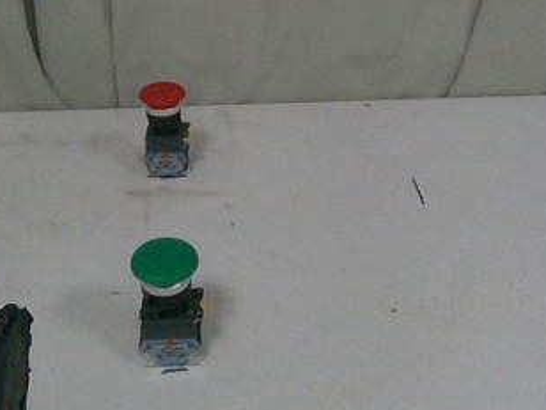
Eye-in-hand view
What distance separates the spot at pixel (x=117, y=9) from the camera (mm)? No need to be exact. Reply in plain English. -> 618 millimeters.
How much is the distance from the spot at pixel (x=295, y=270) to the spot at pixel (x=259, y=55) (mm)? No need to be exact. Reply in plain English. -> I'd say 249 millimeters.
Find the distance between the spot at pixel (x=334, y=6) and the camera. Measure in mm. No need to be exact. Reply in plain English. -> It's 640 millimeters away.
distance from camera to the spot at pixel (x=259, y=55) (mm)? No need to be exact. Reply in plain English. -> Approximately 671 millimeters.
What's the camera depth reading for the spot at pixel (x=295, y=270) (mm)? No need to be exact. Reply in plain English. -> Looks like 512 millimeters.
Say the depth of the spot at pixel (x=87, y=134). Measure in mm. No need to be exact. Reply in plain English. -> I'd estimate 662 millimeters.
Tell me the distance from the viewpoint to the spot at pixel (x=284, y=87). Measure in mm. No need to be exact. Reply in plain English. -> Approximately 701 millimeters.
